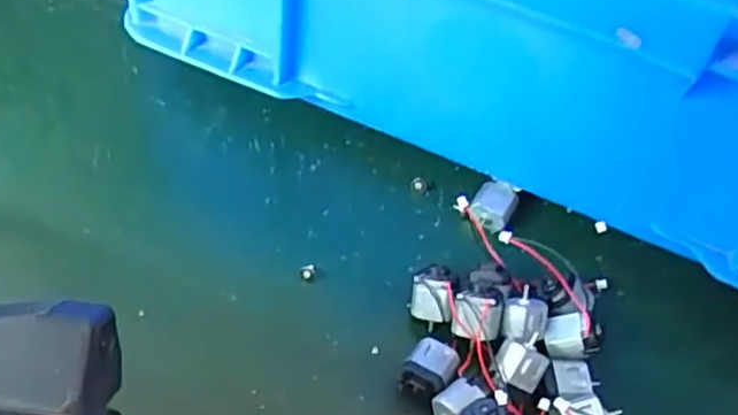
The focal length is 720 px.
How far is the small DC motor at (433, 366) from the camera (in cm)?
30.1
